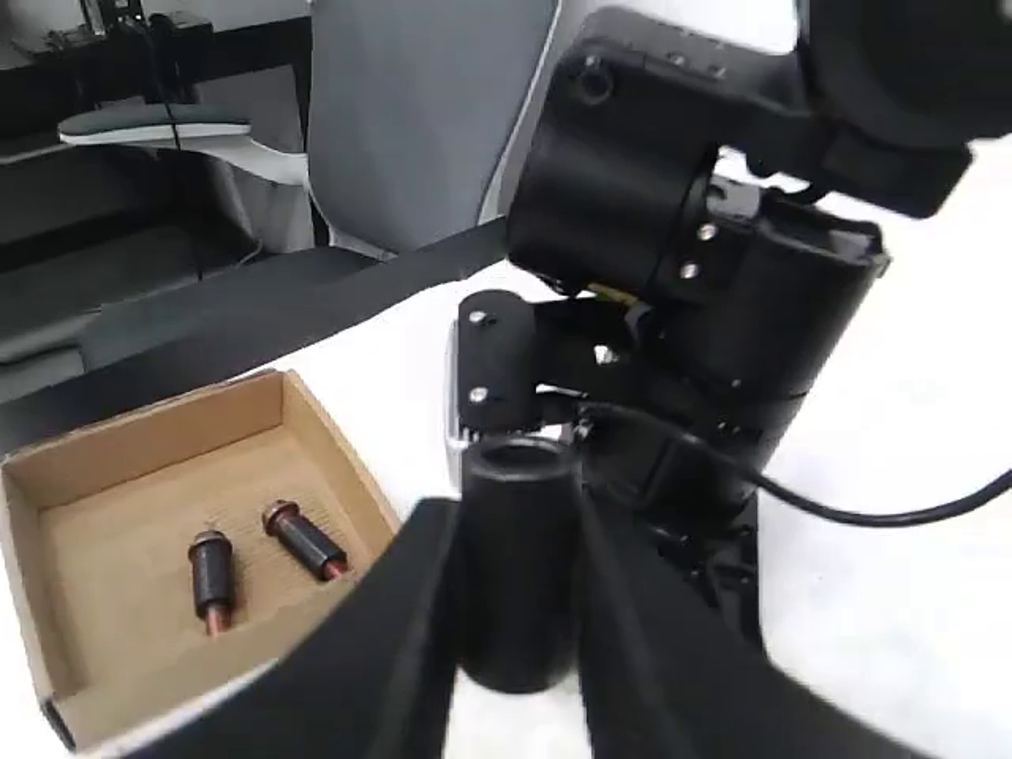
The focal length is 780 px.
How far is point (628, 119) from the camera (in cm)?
21.9
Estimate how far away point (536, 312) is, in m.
0.257
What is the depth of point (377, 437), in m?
0.471
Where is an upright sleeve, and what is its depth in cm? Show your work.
Position in the image: (516, 601)
Opposite edges: (516, 437), (516, 693)
Size in pixels = 693 - 437 = 256 px
Real size ≈ 3.5 cm
Depth = focal length · real size / size in pixels = 780 · 3.5 / 256 = 10.7 cm
